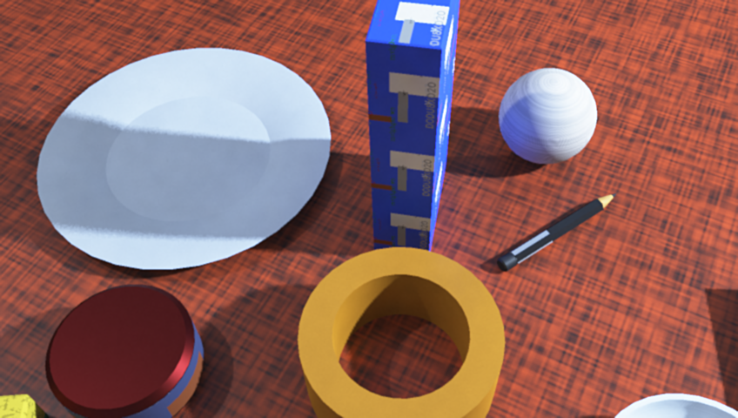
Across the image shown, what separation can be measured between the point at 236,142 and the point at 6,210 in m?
0.169

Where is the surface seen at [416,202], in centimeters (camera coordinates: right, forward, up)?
(2.8, 44.9, 0.4)

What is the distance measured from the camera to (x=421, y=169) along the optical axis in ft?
1.391

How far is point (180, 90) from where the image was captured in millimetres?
591

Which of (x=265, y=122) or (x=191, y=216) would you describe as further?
(x=265, y=122)

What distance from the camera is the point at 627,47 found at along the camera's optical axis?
0.615 m

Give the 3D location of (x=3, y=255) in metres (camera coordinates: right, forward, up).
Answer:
(-0.249, 0.509, -0.032)

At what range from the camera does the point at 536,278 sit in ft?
1.596

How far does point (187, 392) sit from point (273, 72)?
267 mm

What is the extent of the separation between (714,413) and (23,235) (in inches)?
17.74

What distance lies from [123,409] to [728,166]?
436 millimetres

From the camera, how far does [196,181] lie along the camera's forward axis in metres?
0.538

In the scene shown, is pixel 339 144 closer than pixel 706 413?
No

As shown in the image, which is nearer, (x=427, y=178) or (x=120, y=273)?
(x=427, y=178)

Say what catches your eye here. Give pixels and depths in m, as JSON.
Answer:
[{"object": "box", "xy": [409, 116], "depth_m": 0.392}, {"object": "ball", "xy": [547, 116], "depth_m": 0.494}, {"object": "plate", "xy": [184, 158], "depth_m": 0.551}]

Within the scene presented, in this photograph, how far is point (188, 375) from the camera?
427 mm

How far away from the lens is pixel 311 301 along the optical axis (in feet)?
1.397

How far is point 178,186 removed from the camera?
53.6 centimetres
